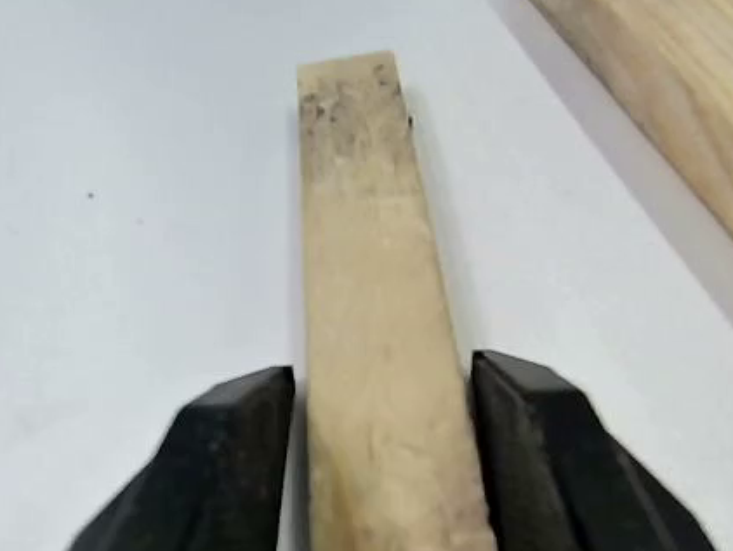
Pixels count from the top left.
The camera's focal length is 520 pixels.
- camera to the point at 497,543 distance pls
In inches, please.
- 2.8 in
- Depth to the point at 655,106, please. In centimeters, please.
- 13.6 cm
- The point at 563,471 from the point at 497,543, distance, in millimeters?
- 21 mm
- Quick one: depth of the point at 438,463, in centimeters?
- 7.8 cm
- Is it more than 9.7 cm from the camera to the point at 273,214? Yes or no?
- yes
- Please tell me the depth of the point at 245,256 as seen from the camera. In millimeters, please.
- 128 mm
